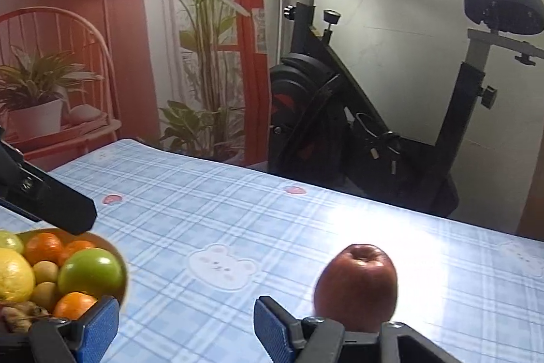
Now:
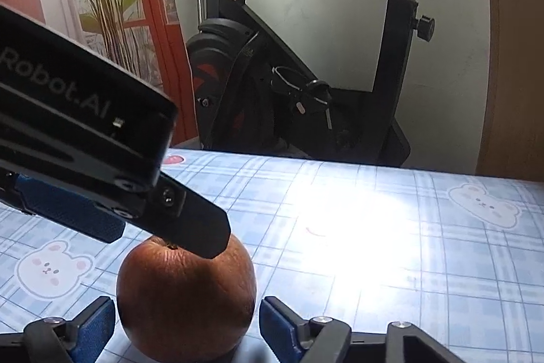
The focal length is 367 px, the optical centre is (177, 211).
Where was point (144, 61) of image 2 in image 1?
[231, 84]
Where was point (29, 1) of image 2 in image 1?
[134, 10]
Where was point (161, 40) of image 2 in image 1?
[249, 67]
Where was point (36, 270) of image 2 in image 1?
[205, 266]
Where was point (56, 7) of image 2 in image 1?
[159, 20]
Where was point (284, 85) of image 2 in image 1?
[363, 131]
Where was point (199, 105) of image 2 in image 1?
[272, 131]
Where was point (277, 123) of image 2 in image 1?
[342, 161]
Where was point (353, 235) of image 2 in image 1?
[438, 268]
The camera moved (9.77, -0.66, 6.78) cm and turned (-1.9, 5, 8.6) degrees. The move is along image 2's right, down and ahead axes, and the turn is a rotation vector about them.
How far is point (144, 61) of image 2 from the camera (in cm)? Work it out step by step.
Match in image 1: (231, 84)
Lens distortion: too large to triangulate
Depth by eye ~ 92.7 cm
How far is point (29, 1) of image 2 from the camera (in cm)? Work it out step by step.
Match in image 1: (134, 10)
Lens distortion: too large to triangulate
Depth by eye ~ 69.8 cm
